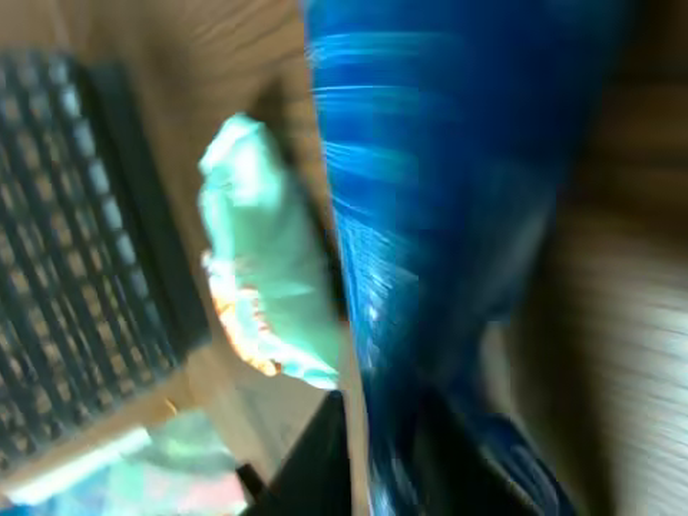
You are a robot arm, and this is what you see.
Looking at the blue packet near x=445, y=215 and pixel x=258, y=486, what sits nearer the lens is the blue packet near x=445, y=215.
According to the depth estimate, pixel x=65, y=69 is 16.8 inches from the camera.
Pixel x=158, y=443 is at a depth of 39.1 inches.
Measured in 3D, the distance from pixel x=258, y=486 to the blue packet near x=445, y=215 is 25.1 inches.
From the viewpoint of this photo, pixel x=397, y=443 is 3.2 inches away.
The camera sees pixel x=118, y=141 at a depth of 17.8 inches.
